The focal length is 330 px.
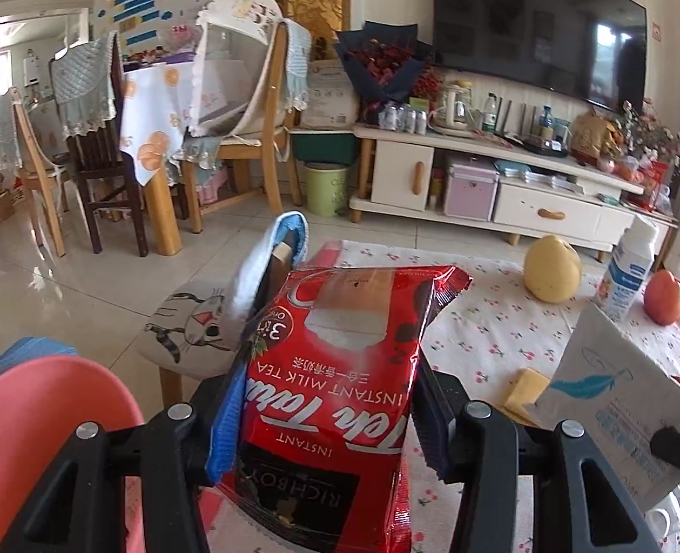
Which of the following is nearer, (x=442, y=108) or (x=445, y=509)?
(x=445, y=509)

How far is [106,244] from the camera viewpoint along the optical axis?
1.354 meters

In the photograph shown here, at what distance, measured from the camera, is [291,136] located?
1.450 metres

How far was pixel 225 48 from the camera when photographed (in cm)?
108.9

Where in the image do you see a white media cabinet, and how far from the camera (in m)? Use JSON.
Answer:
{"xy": [523, 210], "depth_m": 1.287}

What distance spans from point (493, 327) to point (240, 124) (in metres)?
1.166

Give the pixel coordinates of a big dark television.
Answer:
(540, 13)

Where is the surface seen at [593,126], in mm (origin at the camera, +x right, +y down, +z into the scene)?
(1299, -737, 1178)

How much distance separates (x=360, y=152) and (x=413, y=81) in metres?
0.421

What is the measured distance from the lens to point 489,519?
0.043 metres

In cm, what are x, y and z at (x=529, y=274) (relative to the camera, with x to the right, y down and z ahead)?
(23.4, 0.0, 36.2)

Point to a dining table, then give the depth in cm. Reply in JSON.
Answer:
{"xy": [156, 126], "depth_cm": 97.4}

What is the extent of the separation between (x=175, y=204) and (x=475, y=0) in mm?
1764

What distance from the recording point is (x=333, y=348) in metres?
0.100

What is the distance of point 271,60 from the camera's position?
999 millimetres

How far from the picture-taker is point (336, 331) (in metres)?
0.104

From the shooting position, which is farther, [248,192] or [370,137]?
[248,192]

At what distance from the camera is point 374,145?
133.7 centimetres

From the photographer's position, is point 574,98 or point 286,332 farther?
point 574,98

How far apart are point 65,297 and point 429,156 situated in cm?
164.7
